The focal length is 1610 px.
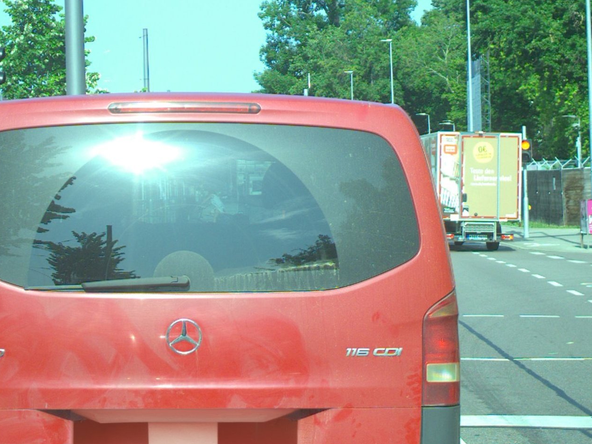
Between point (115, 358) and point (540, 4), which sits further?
point (540, 4)

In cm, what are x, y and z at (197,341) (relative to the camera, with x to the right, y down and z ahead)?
(-31, 37, 496)

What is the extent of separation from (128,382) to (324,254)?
724 millimetres

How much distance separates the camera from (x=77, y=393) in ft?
16.2

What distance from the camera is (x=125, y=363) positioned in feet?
16.3

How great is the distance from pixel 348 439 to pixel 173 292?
2.32 ft

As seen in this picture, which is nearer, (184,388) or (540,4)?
(184,388)

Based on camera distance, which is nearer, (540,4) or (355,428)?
(355,428)

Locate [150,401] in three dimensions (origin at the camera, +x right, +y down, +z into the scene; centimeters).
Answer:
(-45, 55, 495)

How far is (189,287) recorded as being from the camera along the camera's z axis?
497 centimetres

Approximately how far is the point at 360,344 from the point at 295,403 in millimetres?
272

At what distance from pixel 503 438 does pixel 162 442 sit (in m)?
5.31

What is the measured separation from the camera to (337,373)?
4984mm

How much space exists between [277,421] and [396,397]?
0.38 metres

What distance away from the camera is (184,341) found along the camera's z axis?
4.96m

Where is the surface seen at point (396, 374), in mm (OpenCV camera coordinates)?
(312, 468, 5002)

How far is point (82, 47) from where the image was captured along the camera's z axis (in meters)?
35.8

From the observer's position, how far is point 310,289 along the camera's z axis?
5005 millimetres

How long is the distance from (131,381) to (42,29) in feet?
101

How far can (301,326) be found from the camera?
16.3 feet

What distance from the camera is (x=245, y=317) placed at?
196 inches
